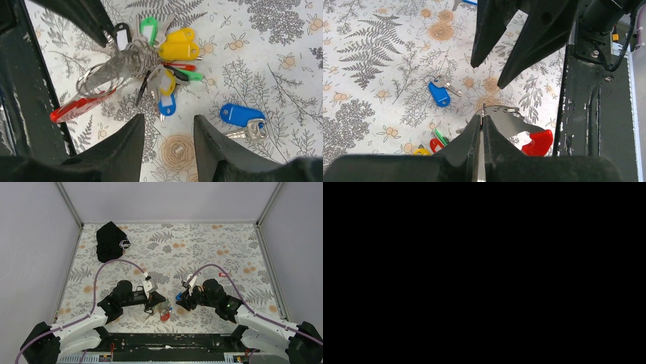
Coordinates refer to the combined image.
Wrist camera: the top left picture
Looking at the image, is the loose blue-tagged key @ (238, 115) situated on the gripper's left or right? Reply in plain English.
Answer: To bring the tool in line with the loose blue-tagged key @ (238, 115), nudge it right.
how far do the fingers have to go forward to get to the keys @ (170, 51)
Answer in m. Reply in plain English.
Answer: Projected onto the approach axis, the distance from the fingertips to the keys @ (170, 51) comes to 0.131 m.
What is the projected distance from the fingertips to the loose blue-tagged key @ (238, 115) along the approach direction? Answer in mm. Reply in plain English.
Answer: In the pointing direction, the distance still to close between the jaws and the loose blue-tagged key @ (238, 115) is 58 mm.
